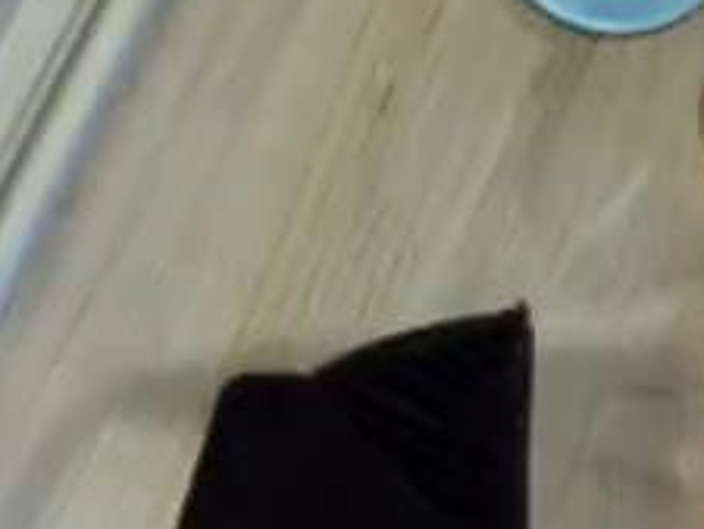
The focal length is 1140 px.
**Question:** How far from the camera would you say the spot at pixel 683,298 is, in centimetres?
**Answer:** 34.3

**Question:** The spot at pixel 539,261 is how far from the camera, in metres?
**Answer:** 0.351

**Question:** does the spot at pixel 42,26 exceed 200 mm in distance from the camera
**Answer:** Yes

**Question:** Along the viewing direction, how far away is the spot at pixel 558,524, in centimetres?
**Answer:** 33.7

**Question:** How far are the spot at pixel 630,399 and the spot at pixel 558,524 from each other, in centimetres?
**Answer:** 4.4

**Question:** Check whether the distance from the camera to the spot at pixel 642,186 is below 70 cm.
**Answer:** Yes

